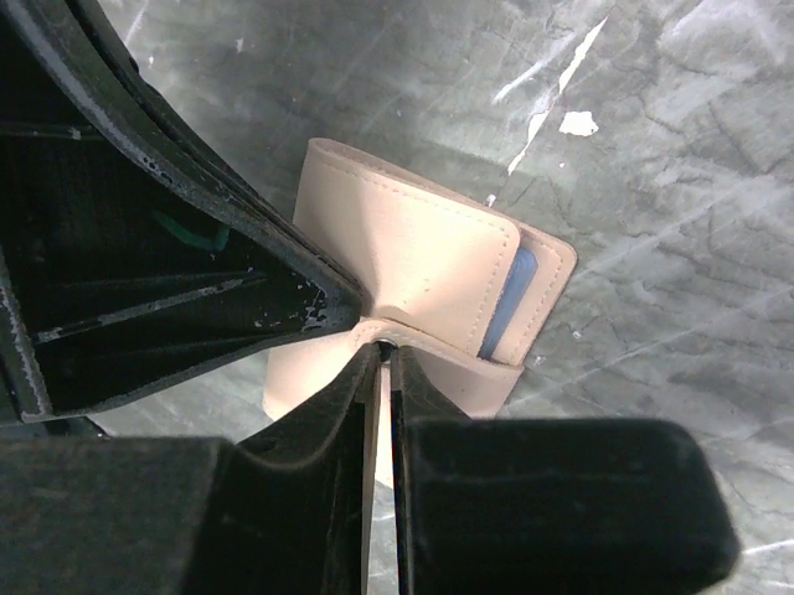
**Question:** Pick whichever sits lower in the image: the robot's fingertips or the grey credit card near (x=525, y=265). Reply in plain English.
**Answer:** The robot's fingertips are lower in the image.

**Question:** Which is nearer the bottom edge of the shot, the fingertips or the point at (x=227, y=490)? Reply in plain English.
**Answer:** The point at (x=227, y=490) is closer to the bottom edge than the fingertips.

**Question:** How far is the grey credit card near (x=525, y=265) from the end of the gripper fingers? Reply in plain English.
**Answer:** Close to 0.046 m.

